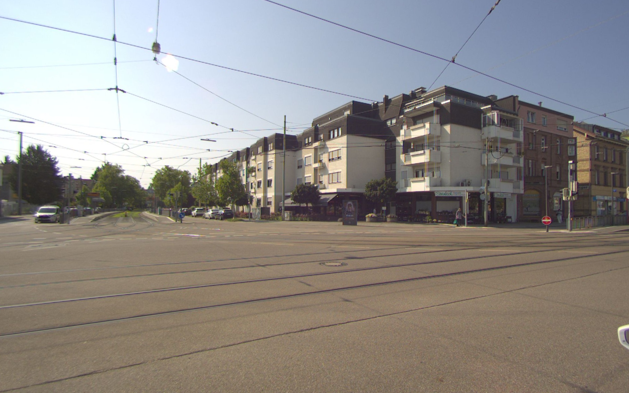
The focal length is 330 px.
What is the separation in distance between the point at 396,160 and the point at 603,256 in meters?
30.6

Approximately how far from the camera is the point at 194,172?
55516 mm

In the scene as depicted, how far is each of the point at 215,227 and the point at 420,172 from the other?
24.7 meters

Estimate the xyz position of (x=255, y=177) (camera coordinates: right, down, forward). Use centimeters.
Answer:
(-995, -312, 5543)

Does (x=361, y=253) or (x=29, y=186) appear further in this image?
(x=29, y=186)

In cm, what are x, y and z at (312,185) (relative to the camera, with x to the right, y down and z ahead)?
(-22, -127, 3905)

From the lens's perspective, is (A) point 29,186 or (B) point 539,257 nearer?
(B) point 539,257

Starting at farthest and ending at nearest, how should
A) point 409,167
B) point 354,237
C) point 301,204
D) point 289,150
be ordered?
point 289,150 → point 301,204 → point 409,167 → point 354,237

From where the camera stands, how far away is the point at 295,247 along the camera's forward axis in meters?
11.6

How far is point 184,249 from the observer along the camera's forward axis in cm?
1073

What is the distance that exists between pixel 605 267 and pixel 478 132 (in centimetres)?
3140

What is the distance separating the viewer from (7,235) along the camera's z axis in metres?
14.8

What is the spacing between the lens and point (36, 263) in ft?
26.1

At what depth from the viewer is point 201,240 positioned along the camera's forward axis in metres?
13.5

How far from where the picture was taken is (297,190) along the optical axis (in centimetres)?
3836

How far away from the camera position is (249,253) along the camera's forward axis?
10059 mm

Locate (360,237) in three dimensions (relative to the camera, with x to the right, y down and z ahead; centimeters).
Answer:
(226, 191, 1599)

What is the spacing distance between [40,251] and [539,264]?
1417 cm

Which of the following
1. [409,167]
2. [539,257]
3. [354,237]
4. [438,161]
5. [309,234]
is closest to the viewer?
[539,257]

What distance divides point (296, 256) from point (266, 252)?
1218 millimetres

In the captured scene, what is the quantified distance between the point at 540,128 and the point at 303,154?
32.0 meters

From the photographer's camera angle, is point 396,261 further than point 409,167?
No

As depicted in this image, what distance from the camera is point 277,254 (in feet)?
33.0
